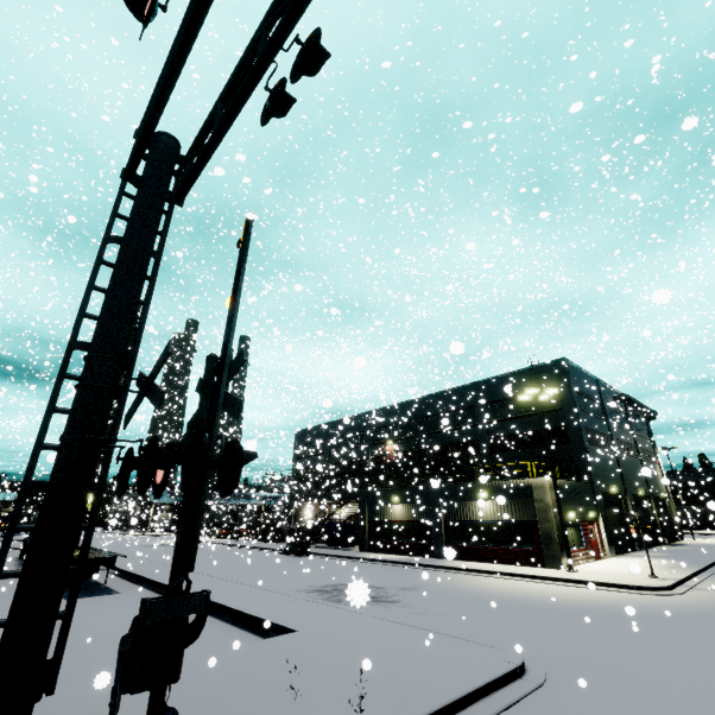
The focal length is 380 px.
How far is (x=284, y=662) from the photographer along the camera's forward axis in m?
8.27

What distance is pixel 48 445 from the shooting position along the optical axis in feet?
16.3

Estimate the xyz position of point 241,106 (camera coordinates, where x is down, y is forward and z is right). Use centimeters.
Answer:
(-338, 510, -155)

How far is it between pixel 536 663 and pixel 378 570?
16396 millimetres

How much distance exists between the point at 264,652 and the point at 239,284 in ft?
27.7

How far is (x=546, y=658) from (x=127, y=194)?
13223 millimetres

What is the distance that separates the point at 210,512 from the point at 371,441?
1761 inches

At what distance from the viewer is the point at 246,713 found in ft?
20.3

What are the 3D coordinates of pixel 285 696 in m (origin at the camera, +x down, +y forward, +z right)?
(5.87, 6.71, -1.23)

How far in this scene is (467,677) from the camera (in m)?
7.24

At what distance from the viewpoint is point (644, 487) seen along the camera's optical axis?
122 feet

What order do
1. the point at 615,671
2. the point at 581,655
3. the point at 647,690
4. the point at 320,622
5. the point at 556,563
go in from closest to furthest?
the point at 647,690, the point at 615,671, the point at 581,655, the point at 320,622, the point at 556,563

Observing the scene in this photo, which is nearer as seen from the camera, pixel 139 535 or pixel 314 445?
pixel 314 445

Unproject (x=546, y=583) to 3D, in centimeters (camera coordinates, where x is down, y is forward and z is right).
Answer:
(1095, 1835, 918)

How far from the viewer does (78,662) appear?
9713mm

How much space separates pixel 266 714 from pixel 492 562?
22105mm

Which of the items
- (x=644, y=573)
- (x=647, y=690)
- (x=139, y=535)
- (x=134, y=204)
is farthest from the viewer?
(x=139, y=535)

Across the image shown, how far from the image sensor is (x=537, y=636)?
10.6 metres

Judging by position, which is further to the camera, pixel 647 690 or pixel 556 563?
pixel 556 563

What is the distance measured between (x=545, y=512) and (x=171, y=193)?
24586 millimetres

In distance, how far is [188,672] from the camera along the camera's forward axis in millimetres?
7824

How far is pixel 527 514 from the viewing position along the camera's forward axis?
76.7 ft

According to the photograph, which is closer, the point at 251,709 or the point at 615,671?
the point at 251,709
